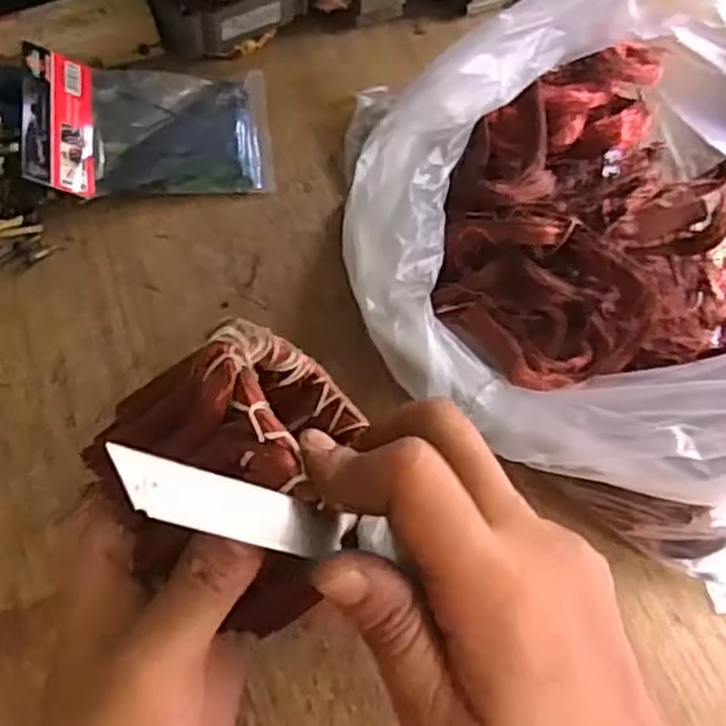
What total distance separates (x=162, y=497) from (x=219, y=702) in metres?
0.100

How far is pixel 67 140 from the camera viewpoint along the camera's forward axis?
0.479m

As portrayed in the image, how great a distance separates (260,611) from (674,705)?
0.264 meters

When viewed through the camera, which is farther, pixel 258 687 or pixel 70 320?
pixel 70 320

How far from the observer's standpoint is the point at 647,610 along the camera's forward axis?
1.418ft

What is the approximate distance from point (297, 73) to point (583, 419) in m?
0.339

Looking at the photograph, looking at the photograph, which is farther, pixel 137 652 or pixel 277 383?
pixel 277 383

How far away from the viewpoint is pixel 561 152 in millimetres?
426

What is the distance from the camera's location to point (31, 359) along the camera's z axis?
457 millimetres

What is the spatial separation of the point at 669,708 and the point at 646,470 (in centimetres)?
13.9

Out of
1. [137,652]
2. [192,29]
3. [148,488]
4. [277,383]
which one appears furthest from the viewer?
[192,29]

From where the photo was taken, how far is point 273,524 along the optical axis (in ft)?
0.676

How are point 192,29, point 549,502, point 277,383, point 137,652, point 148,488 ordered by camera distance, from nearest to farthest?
point 148,488, point 137,652, point 277,383, point 549,502, point 192,29

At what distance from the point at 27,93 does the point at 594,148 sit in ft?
1.131

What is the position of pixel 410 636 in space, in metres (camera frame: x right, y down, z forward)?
(0.011, 0.069, 0.203)

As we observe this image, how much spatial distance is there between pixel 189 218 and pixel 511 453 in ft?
0.864

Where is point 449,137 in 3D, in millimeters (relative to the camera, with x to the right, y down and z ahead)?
(41, -110, 378)

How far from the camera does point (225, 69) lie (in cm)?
53.2

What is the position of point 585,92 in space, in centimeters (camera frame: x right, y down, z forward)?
(11.8, -14.7, 42.5)

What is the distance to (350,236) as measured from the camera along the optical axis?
0.384 metres

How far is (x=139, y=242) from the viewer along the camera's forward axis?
47.3 cm

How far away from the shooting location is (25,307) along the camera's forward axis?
1.541 ft

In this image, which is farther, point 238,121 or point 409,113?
point 238,121
